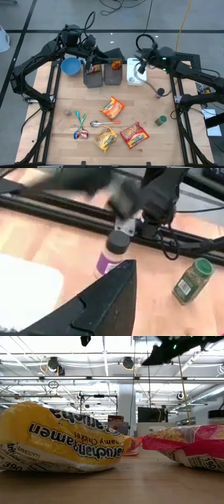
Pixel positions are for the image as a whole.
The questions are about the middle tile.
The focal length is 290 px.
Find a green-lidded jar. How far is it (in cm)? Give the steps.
Pixel: (194, 280)
Edges: (183, 273), (202, 288)
Size in pixels = √((202 - 183)² + (288 - 273)²) = 24 px
Physical size ≈ 4.9 cm
Depth = focal length · physical size / size in pixels = 290 · 4.9 / 24 = 59.2 cm
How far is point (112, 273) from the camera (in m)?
0.092
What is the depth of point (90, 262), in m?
0.626
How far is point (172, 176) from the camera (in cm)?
62.7
